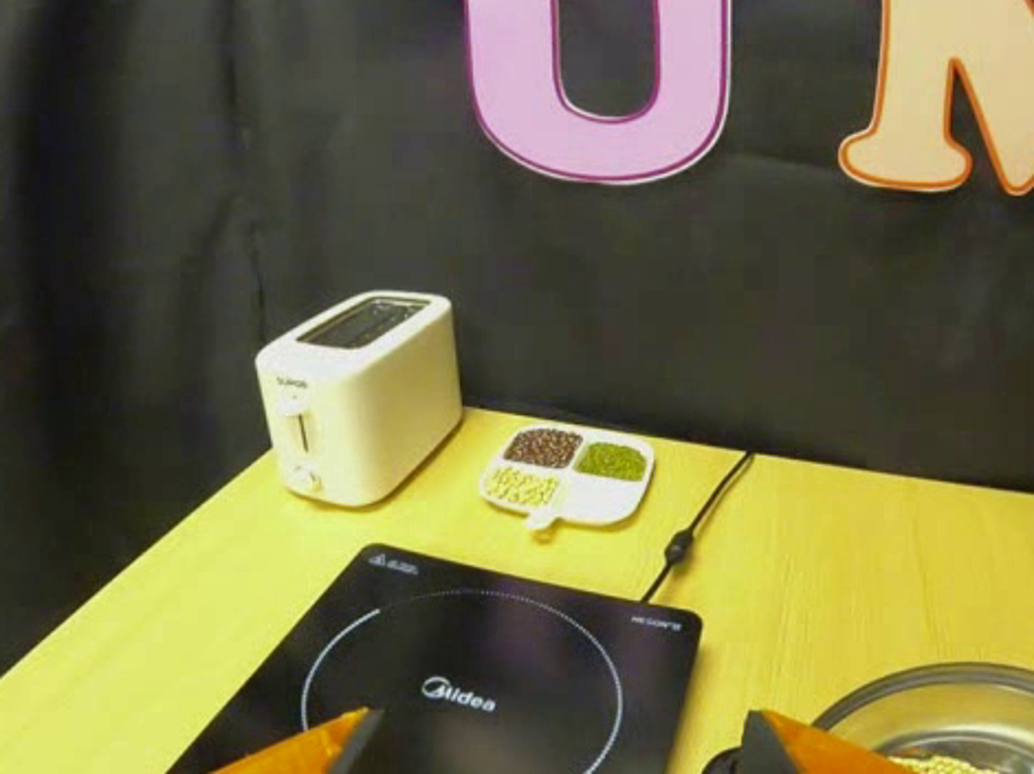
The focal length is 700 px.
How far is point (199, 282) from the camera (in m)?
0.75
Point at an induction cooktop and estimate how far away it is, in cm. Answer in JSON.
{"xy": [524, 673], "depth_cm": 40.1}
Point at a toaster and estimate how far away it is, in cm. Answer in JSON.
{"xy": [357, 372], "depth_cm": 56.7}
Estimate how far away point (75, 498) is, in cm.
66.3
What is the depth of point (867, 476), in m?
0.67
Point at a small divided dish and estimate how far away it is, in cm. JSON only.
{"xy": [573, 471], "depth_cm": 66.3}
